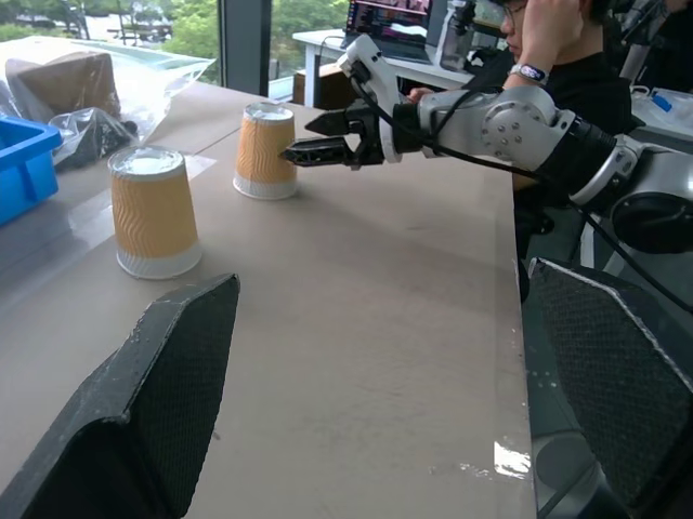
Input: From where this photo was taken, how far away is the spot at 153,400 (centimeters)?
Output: 6.1 centimeters
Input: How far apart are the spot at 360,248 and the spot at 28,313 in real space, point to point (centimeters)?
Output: 26.1 centimeters
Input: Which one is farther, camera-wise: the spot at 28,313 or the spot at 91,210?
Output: the spot at 91,210
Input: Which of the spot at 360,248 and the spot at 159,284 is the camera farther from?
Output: the spot at 360,248
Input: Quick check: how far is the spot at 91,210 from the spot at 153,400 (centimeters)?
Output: 40.5 centimeters
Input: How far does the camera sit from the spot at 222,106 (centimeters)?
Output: 65.1 centimeters
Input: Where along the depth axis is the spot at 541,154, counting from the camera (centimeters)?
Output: 35.3 centimeters
